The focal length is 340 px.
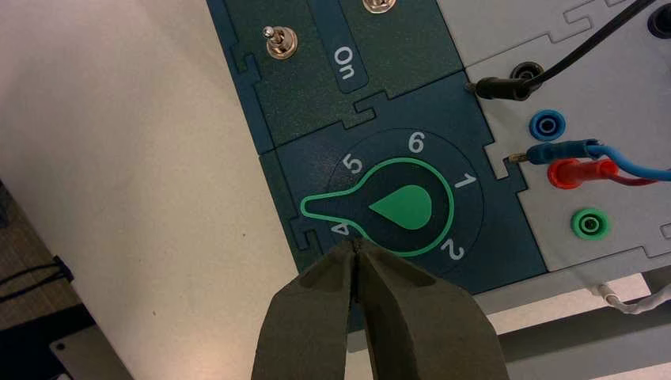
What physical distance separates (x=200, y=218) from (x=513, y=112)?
0.721 ft

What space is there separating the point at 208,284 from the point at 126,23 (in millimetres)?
225

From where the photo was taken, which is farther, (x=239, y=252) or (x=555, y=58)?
(x=239, y=252)

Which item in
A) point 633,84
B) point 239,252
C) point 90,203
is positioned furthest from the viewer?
point 90,203

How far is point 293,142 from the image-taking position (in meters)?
0.18

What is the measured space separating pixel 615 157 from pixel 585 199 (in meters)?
0.05

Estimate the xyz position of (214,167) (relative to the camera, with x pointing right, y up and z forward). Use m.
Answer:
(-0.091, 0.016, 0.256)

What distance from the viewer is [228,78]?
0.840ft

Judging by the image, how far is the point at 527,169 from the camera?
15.2cm

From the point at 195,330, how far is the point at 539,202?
0.812ft

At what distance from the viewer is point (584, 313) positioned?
0.16 meters

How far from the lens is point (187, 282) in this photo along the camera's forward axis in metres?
0.26

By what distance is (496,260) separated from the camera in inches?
6.09

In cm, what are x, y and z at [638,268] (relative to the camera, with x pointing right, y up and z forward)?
(13.0, -3.4, 14.3)

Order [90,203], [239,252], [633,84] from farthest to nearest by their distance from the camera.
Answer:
1. [90,203]
2. [239,252]
3. [633,84]

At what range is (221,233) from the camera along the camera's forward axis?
0.831ft

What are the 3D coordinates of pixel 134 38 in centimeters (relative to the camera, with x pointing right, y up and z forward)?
(-16.4, 12.4, 27.4)

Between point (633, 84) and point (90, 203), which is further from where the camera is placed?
point (90, 203)

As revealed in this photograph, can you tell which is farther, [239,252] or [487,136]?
[239,252]

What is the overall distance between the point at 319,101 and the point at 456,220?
90 mm

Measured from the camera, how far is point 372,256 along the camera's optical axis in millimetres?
114

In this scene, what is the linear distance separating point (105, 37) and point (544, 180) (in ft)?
1.11

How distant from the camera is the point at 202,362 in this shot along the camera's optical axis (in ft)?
0.84
